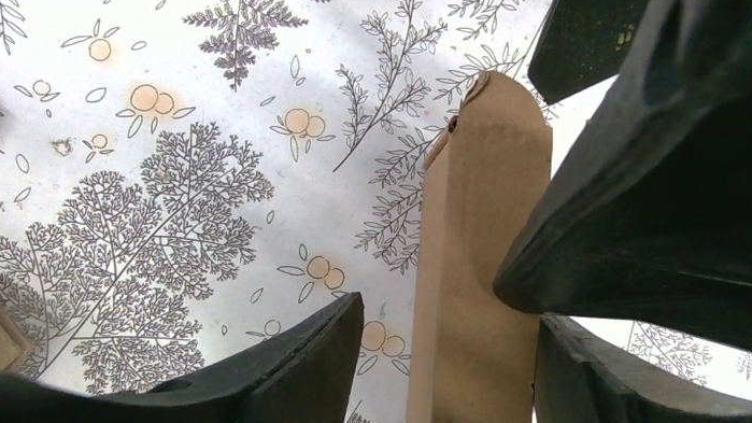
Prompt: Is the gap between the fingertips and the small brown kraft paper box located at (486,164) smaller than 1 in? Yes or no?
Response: no

